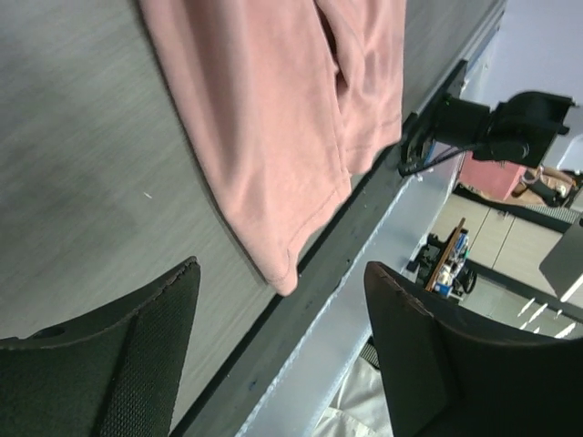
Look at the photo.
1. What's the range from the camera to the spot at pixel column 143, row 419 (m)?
0.087 meters
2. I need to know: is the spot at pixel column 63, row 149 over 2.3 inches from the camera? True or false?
true
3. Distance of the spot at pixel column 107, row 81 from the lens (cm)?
12.2 centimeters
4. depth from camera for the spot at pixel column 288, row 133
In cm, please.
21.1 centimeters
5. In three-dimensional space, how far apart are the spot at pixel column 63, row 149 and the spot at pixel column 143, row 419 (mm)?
89 millimeters
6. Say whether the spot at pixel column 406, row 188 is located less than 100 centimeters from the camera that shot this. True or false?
true
